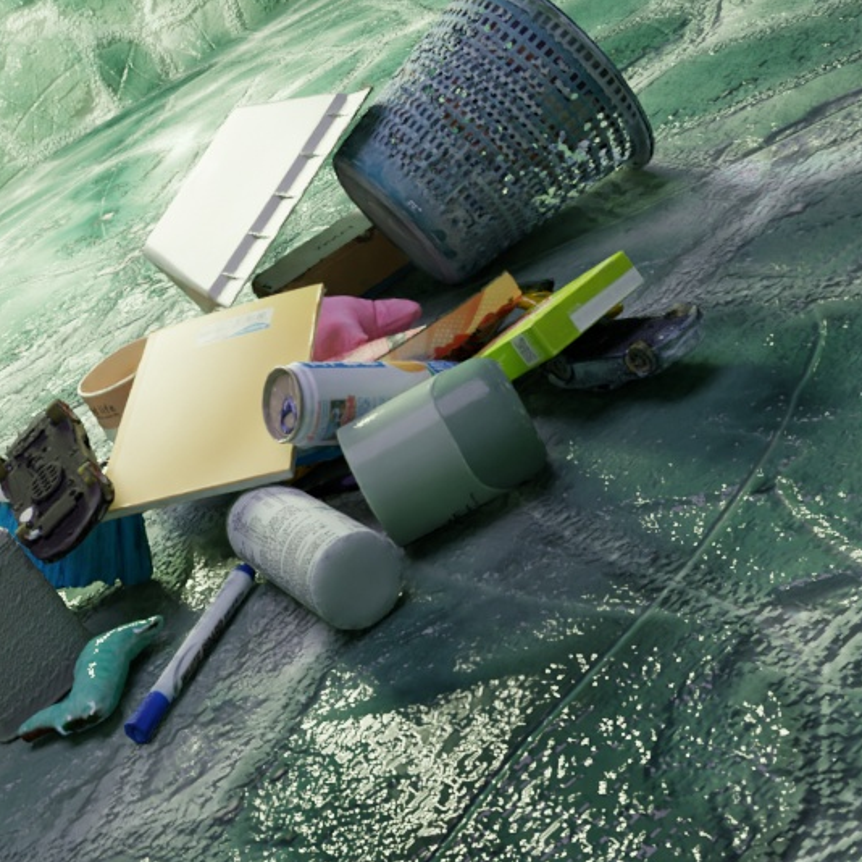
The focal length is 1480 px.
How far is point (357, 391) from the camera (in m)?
0.928
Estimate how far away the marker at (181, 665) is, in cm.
90.8
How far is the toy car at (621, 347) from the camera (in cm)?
92.7
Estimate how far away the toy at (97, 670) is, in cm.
92.4
